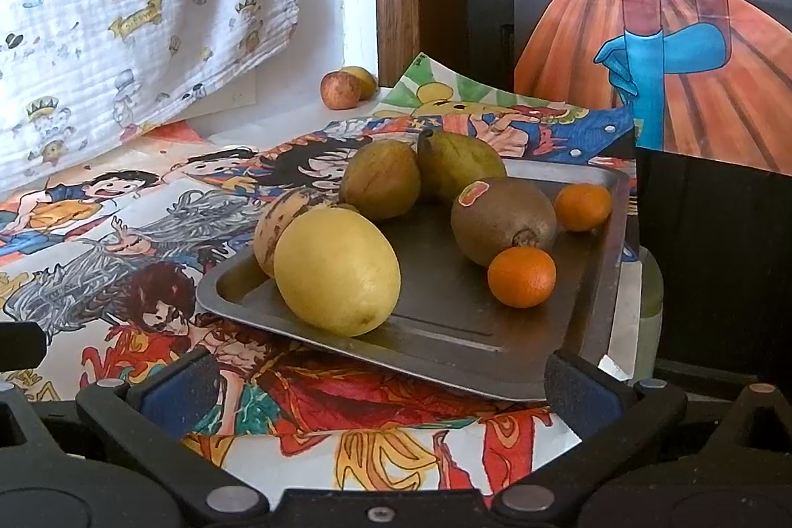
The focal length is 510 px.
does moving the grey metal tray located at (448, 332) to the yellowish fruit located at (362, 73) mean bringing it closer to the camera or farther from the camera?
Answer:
farther
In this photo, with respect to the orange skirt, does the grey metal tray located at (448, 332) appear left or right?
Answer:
left
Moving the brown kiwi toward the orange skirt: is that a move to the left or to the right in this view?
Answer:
right
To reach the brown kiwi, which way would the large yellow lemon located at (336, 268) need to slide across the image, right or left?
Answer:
right
